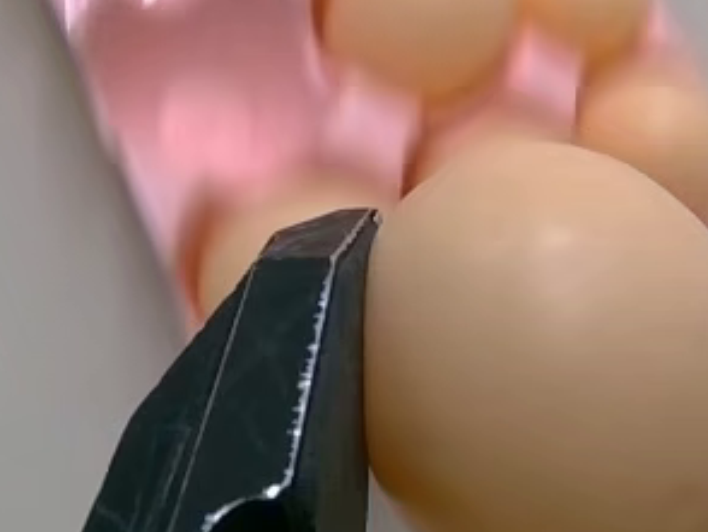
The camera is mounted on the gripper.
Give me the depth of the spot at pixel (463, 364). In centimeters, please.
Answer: 7.9 cm
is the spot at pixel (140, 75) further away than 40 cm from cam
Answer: no
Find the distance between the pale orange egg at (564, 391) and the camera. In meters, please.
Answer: 0.075 m
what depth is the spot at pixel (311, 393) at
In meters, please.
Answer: 0.068 m
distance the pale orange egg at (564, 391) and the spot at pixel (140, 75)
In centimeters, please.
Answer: 12.8 cm
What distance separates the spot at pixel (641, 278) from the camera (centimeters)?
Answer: 7.8 cm
